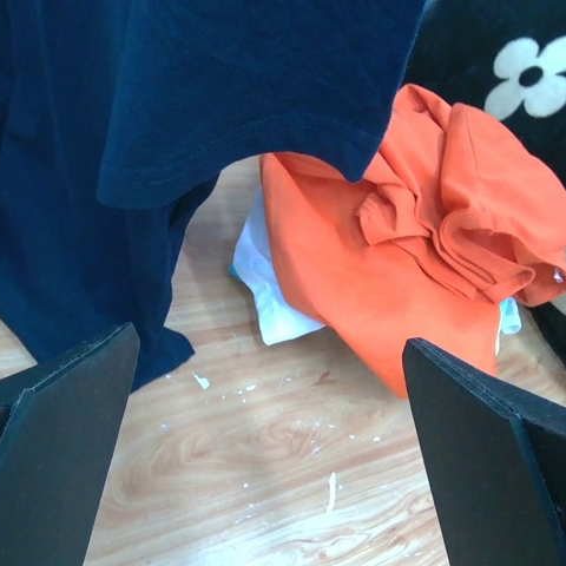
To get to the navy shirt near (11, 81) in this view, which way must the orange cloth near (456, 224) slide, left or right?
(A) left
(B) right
A
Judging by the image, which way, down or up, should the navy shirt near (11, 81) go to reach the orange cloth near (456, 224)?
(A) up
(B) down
B
